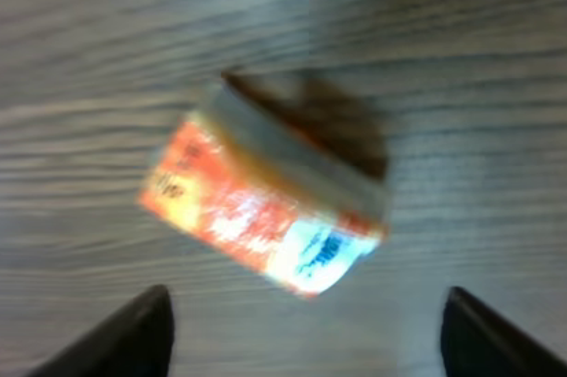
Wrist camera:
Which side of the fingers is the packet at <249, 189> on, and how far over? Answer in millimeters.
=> It's 18mm left.
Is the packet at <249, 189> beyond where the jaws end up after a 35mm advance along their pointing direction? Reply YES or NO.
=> YES.
